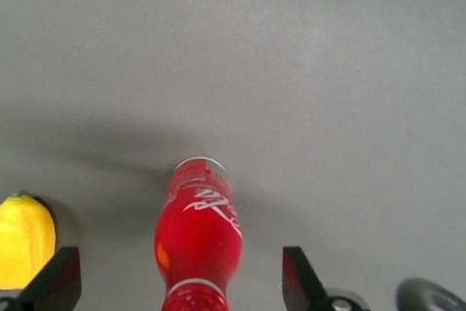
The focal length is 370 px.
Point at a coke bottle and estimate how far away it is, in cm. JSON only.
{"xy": [198, 238], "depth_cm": 17.8}
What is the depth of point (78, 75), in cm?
29.4
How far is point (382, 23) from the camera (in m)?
0.29
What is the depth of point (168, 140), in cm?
30.3
